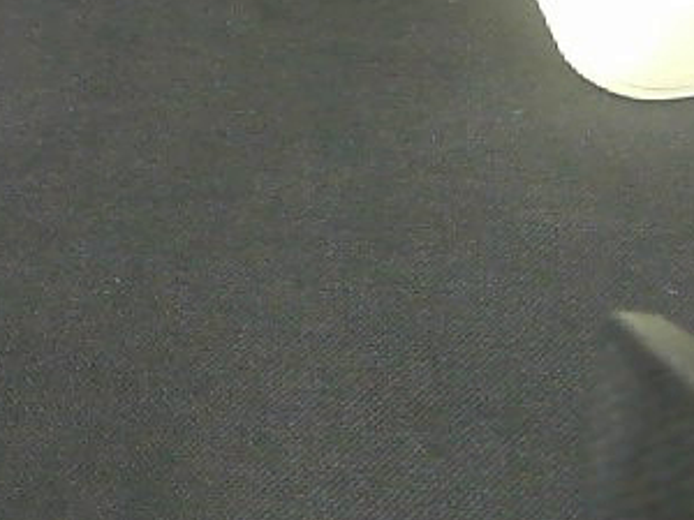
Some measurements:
- How far from the camera would you say pixel (517, 296) is?
- 40.4 cm
- Quick one: depth of pixel (655, 283)?
- 41.2 cm
- Is the separation between pixel (174, 160) and the camera under 20 cm?
- no
